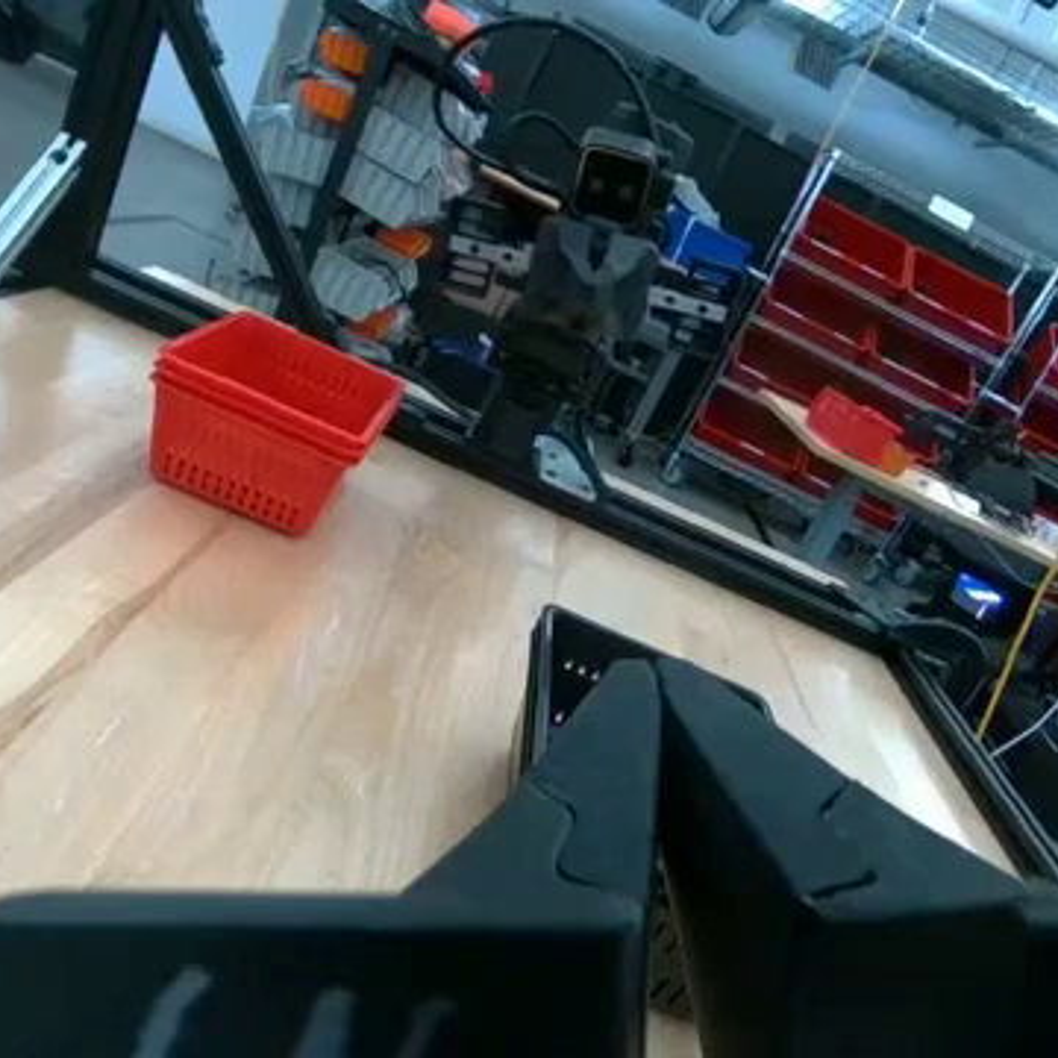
Since the red basket located at (274,409) won't move, the black basket located at (583,648) must go to the left in the image to meet it.
In this shot, the vertical image direction of the red basket located at (274,409) with respect to the black basket located at (583,648) is up.
